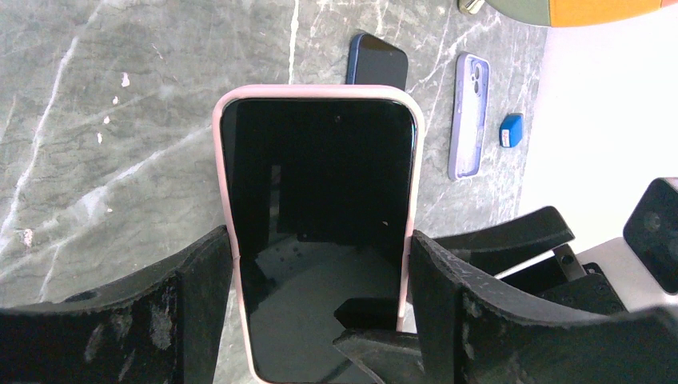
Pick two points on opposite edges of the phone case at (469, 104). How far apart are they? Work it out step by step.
Actual size ≈ 15.5 cm
Opposite edges: (464, 178), (474, 55)
Size in the image = √((474 − 464)² + (178 − 55)²) = 123 px
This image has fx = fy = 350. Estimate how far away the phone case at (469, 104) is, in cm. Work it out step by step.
Depth = focal length × actual size ÷ size in the image = 350 × 15.5 ÷ 123 = 44.1 cm
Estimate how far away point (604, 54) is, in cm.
63.8
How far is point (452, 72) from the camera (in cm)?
40.6
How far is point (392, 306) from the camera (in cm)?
15.1
